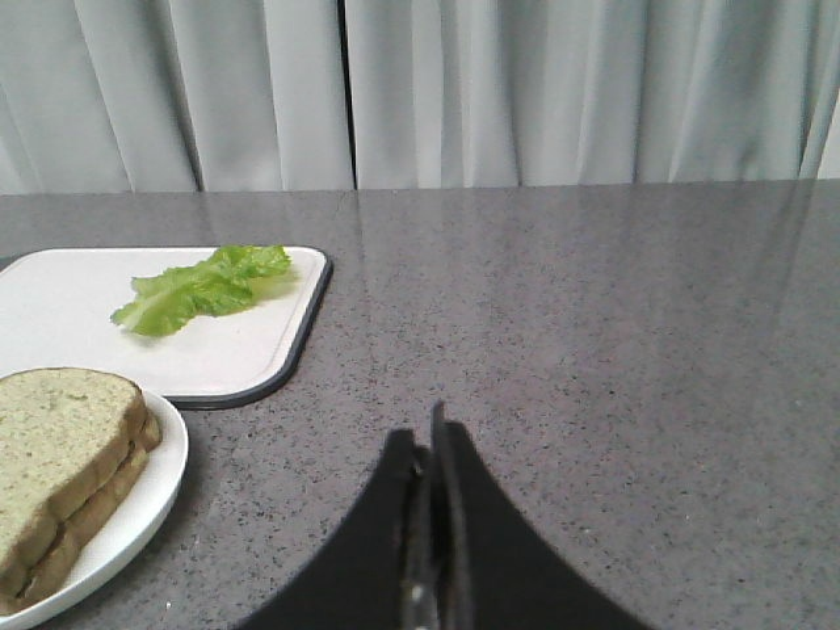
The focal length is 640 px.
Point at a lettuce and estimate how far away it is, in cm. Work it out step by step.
Location: (223, 285)
Endpoints: (110, 319), (288, 259)
Size in pixels = sqrt((288 - 110)**2 + (319 - 259)**2) = 188 px
True size ~ 14.7 cm
Distance from the camera = focal length * true size / size in pixels = 640 * 14.7 / 188 = 50.0 cm
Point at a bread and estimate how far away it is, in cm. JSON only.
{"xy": [80, 432], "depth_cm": 34.8}
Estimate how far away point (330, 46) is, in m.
0.721
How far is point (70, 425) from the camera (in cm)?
35.3
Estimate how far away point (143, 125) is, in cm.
77.1
